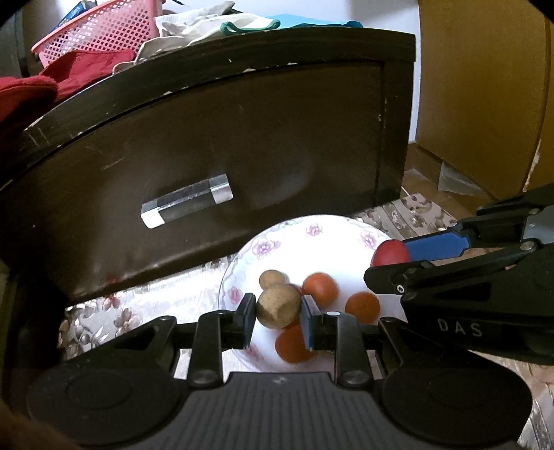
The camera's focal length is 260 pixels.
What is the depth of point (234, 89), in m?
0.18
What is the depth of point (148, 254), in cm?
26.5
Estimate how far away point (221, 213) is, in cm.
26.5
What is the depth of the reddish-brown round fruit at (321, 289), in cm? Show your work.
Real size ≈ 3.1 cm
Edges: (307, 277), (334, 300)
Size in the image = √((334 - 307)² + (300 - 277)²) = 35 px
Distance from the camera = focal length · real size / size in the image = 260 · 3.1 / 35 = 23.0 cm
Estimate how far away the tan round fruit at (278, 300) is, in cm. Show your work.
Real size ≈ 2.5 cm
Edges: (278, 284), (278, 328)
Size in the image = 328 - 284 = 44 px
Distance from the camera = focal length · real size / size in the image = 260 · 2.5 / 44 = 14.8 cm
